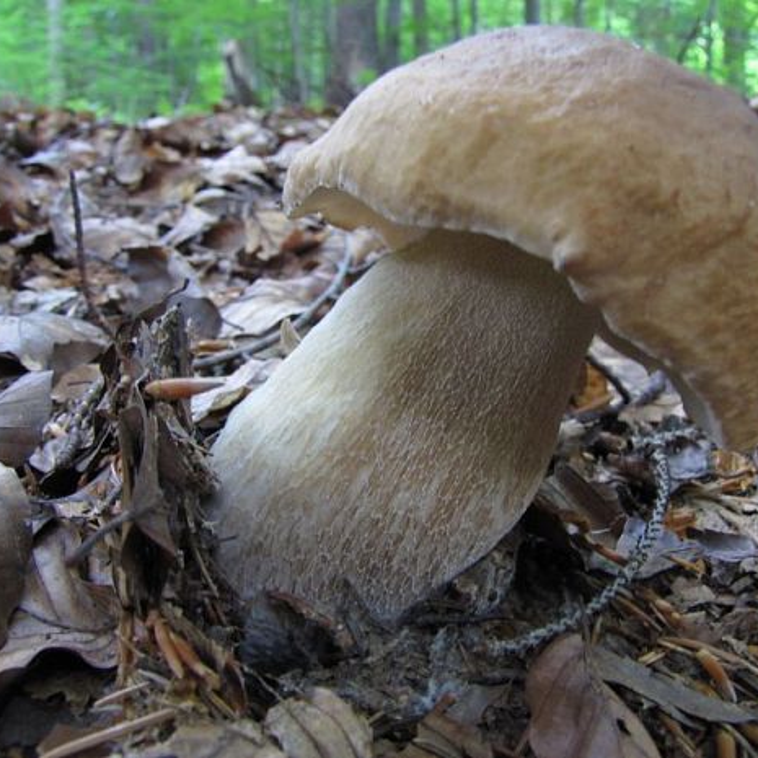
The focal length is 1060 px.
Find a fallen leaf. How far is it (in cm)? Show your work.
Pixel: (664, 690)
Edges: (587, 654), (755, 719)
Span in pixels = √((755 − 587)² + (719 − 654)²) = 180 px
Physical span ≈ 4.3 cm
Depth = focal length × physical span ÷ span in pixels = 1060 × 4.3 ÷ 180 = 25.3 cm
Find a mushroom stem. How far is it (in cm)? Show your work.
Pixel: (401, 427)
Edges: (248, 594), (548, 264)
Span in pixels = √((548 − 248)² + (594 − 264)²) = 446 px
Physical span ≈ 10.6 cm
Depth = focal length × physical span ÷ span in pixels = 1060 × 10.6 ÷ 446 = 25.2 cm
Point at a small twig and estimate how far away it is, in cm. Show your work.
Pixel: (82, 261)
Edges: (69, 171), (108, 336)
Span in pixels = √((108 − 69)² + (336 − 171)²) = 170 px
Physical span ≈ 5.0 cm
Depth = focal length × physical span ÷ span in pixels = 1060 × 5.0 ÷ 170 = 31.2 cm
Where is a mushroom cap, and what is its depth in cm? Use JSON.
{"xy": [597, 202], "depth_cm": 20.1}
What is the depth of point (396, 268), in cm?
26.1
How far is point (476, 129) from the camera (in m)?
0.207
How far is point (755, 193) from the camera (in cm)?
21.4
